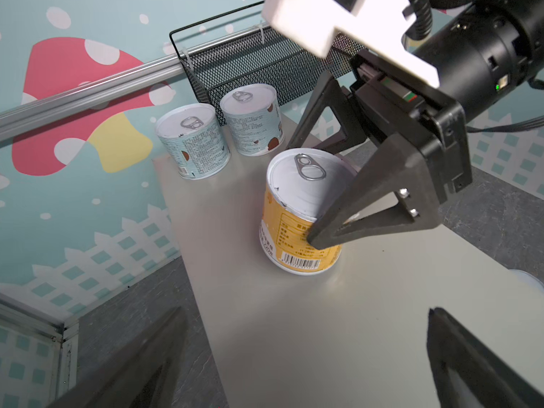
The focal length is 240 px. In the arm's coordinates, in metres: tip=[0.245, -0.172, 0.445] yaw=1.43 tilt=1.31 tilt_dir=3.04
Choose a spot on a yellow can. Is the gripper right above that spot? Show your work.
Yellow can: at (283, 231)
Where the gripper would land: (323, 381)
Gap right in the image ≈ -0.017 m
Gap up in the image ≈ 0.066 m
Image right, in the arm's axes = (cos(yaw), sin(yaw)) = (cos(1.43), sin(1.43)) = (0.140, 0.990)
Image up, in the arm's axes = (-sin(yaw), cos(yaw)) = (-0.990, 0.140)
Move = gap right * image right + gap up * image up = -0.017 * (0.140, 0.990) + 0.066 * (-0.990, 0.140) = (-0.068, -0.008) m
Target = tip + move = (0.245, -0.172) + (-0.068, -0.008) = (0.177, -0.180) m
Distance to move = sqrt((-0.068)^2 + (-0.008)^2) = 0.068 m
Lined up (within 0.02 m)? 0.068 >= 0.02, so no
